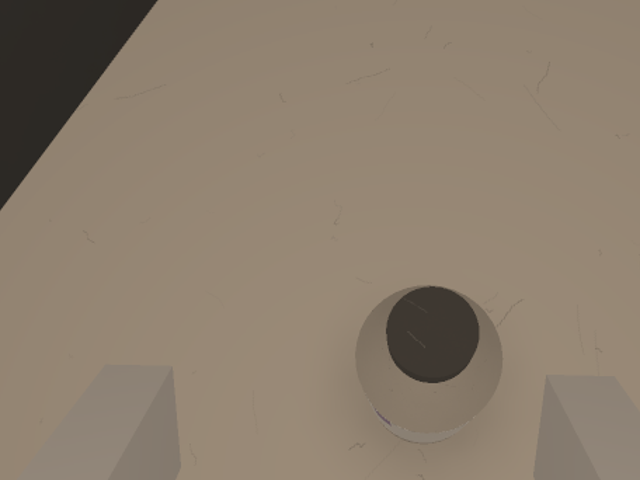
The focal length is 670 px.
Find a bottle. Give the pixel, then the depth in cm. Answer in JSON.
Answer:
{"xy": [430, 355], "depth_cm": 21.2}

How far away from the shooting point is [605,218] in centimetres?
37.4

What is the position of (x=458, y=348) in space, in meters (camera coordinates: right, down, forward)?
(0.044, 0.035, 0.211)

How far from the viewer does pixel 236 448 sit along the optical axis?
35.7 cm

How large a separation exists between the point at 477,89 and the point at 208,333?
0.715ft

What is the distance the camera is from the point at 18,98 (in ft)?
2.347

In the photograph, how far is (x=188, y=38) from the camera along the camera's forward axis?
450mm

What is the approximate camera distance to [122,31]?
80.7cm

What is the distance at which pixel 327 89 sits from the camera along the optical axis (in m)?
0.424

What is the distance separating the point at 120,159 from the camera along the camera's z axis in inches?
16.75

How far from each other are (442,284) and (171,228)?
0.163m

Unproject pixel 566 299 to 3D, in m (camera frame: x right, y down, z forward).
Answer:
(0.135, 0.033, 0.361)

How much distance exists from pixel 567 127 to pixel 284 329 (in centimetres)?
20.5

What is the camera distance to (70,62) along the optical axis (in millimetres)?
756
